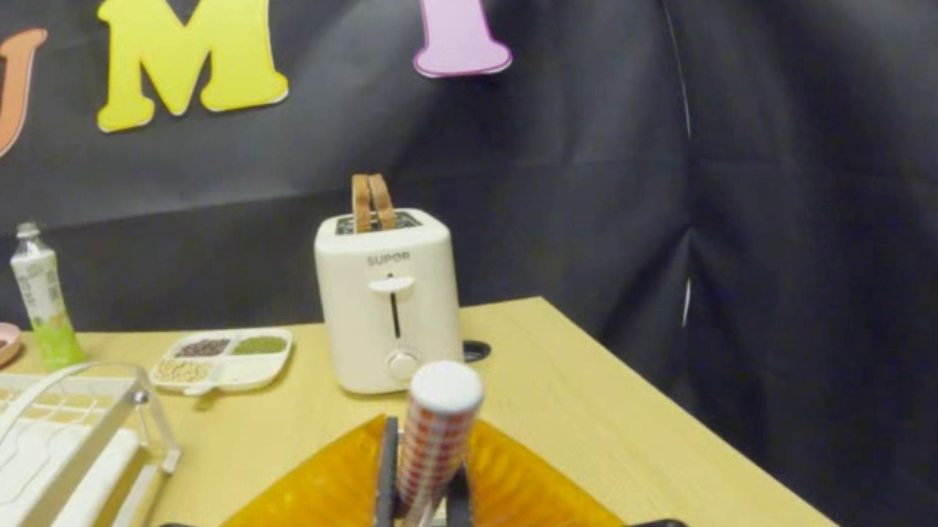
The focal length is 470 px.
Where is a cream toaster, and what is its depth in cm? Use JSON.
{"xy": [388, 269], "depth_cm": 38.3}
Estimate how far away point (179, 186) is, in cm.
66.7
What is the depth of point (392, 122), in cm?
70.2
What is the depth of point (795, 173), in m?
0.48
